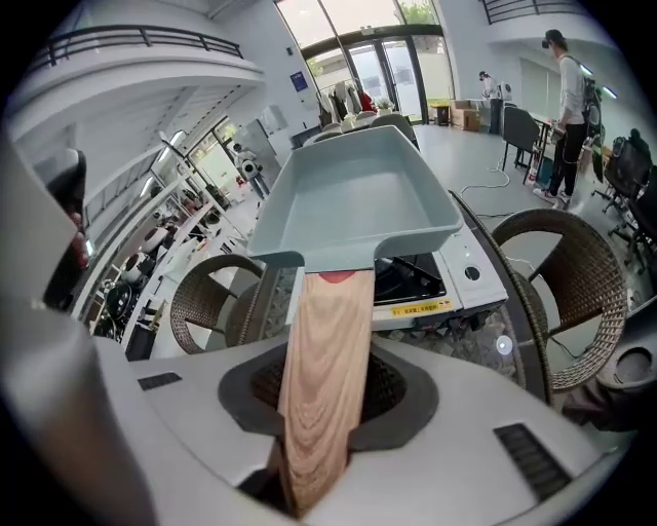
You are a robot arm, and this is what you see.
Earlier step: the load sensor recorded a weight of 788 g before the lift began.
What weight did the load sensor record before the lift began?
788 g
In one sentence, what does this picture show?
A wide-angle view of a bright indoor space with a balcony, where a grey-green tray-like object with a wood-patterned strip in front of it is seen over a table with wicker chairs around it.
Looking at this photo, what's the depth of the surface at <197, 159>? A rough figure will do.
Around 13 feet.
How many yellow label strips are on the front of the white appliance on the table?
Just one
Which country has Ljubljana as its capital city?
Slovenia
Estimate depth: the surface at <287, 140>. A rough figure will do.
The depth is 11 feet.
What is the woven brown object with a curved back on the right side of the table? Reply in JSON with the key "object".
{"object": "wicker chair"}
